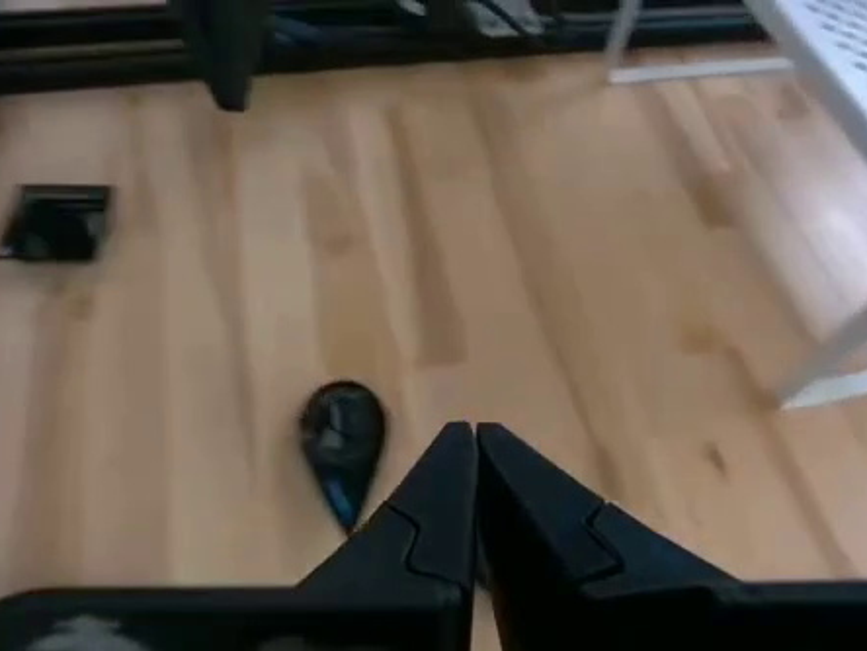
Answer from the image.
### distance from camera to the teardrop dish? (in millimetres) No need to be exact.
348

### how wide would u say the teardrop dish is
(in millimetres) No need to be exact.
39

